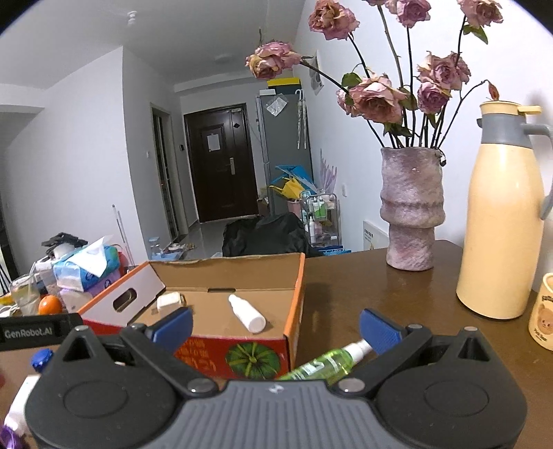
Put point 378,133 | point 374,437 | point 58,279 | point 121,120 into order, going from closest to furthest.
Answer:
point 374,437, point 58,279, point 378,133, point 121,120

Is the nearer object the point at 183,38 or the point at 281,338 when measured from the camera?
the point at 281,338

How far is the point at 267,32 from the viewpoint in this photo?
2176mm

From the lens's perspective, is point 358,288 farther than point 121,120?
No

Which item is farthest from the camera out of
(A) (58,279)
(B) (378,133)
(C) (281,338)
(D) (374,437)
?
(B) (378,133)

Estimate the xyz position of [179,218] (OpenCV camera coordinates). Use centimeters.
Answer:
(-150.8, -47.2, 376.8)

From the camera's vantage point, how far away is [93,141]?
6.923 feet

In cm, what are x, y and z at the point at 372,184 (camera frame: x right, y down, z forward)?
(49.5, -34.1, 125.5)

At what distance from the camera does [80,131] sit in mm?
2039

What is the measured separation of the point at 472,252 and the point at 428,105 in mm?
228

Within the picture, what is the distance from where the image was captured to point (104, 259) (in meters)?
0.43

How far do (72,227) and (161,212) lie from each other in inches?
48.79

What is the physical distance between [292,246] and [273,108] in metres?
1.92

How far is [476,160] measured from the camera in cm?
27.1

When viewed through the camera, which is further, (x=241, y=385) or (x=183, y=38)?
(x=183, y=38)

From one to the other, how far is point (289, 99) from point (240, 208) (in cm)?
241.0

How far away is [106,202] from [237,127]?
271.2 centimetres

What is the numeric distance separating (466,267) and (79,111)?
11.280ft

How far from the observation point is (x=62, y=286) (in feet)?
1.29

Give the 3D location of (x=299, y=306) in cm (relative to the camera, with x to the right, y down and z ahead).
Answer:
(2.8, 7.2, 31.7)

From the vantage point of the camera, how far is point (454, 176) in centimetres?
59.5

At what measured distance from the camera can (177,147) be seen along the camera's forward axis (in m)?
3.82

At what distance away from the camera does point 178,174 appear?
383.9 centimetres
